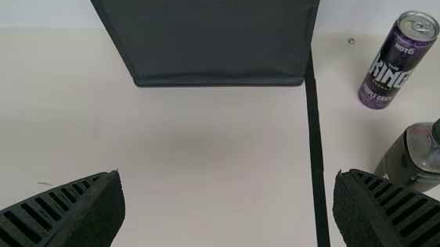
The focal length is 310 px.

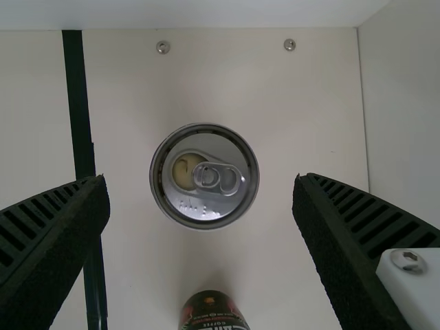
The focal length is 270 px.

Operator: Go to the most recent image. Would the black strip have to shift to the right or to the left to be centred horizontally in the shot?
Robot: Right.
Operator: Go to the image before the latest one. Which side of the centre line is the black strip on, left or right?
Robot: Right.
